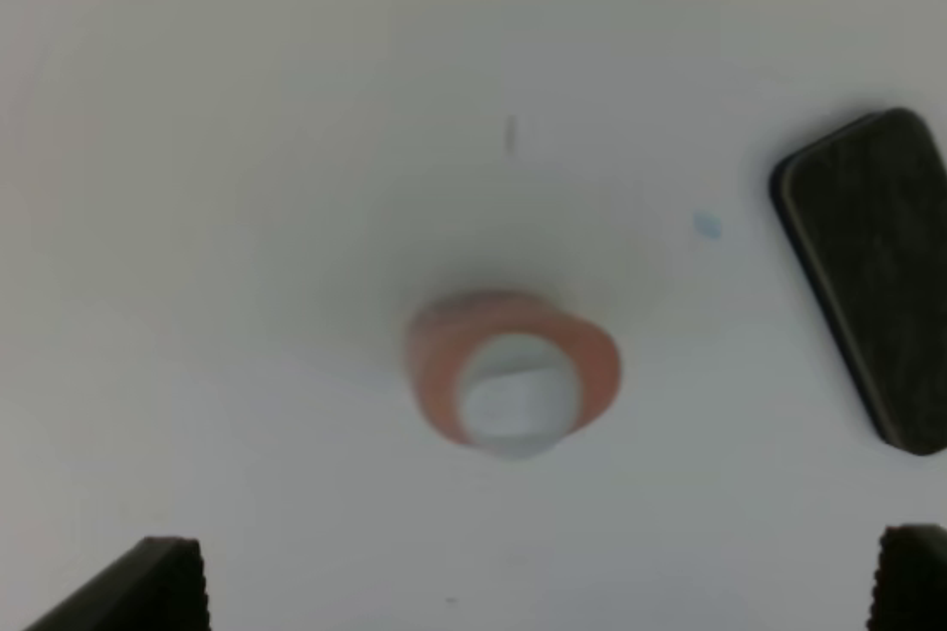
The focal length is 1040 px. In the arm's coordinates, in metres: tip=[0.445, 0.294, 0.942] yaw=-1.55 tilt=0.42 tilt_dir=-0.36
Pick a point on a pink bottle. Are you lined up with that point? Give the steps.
Pink bottle: pixel (510, 378)
Going straight down, the gripper lands at: (408, 395)
Offset right in the picture ≈ 0.014 m
Offset up in the picture ≈ 0.014 m
Picture right, in the arm's axes = (cos(yaw), sin(yaw)) = (cos(-1.55), sin(-1.55)) = (0.021, -1.000)
Picture up, in the arm's axes = (-sin(yaw), cos(yaw)) = (1.000, 0.021)
Move = offset right × picture right + offset up × picture up = 0.014 × (0.021, -1.000) + 0.014 × (1.000, 0.021) = (0.014, -0.014) m
Goal = tip + move = (0.445, 0.294) + (0.014, -0.014) = (0.459, 0.280) m
Distance to move = √(0.014² + (-0.014)²) = 0.01980 m
Lined up (within 0.02 m)? 0.01980 < 0.02, so yes
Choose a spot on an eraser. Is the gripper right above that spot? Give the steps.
Eraser: pixel (904, 299)
Going straight down, the gripper lands at: (408, 395)
Offset right in the picture ≈ 0.165 m
Offset up in the picture ≈ 0.030 m
Picture right, in the arm's axes = (cos(yaw), sin(yaw)) = (cos(-1.55), sin(-1.55)) = (0.021, -1.000)
Picture up, in the arm's axes = (-sin(yaw), cos(yaw)) = (1.000, 0.021)
Move = offset right × picture right + offset up × picture up = 0.165 × (0.021, -1.000) + 0.030 × (1.000, 0.021) = (0.033, -0.164) m
Goal = tip + move = (0.445, 0.294) + (0.033, -0.164) = (0.478, 0.130) m
Distance to move = √(0.033² + (-0.164)²) = 0.167 m
Lined up (within 0.02 m)? 0.167 ≥ 0.02, so no
